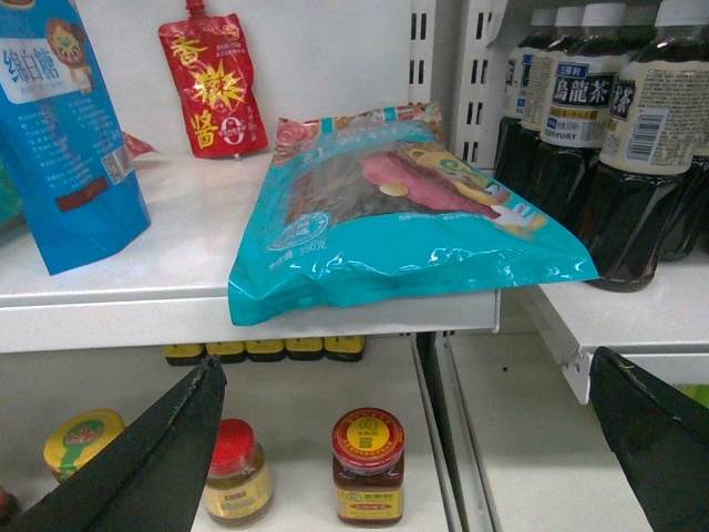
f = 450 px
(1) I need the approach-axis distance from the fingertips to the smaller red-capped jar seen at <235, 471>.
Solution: Approximately 197 mm.
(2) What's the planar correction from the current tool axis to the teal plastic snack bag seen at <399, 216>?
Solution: Move the gripper 13 mm right and 35 mm down.
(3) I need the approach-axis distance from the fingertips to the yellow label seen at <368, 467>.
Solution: Approximately 193 mm.
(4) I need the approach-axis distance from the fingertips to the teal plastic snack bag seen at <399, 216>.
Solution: Approximately 180 mm.
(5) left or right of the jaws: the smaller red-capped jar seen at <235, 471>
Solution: I'd say left.
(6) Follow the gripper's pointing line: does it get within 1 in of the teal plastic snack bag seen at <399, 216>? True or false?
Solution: False.
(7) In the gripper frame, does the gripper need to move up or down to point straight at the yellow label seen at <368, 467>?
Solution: In the gripper's own frame, pointing straight at the yellow label seen at <368, 467> requires the gripper to move down.
